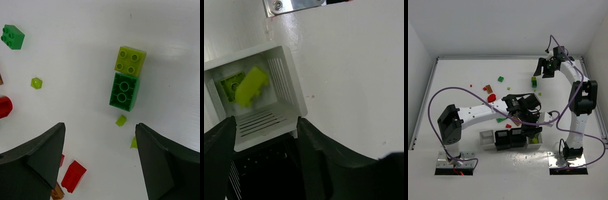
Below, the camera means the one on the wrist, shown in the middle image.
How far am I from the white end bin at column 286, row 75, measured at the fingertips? 6.9 cm
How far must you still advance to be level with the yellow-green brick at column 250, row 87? 10.0 cm
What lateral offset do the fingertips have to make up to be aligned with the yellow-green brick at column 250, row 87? 2.3 cm left
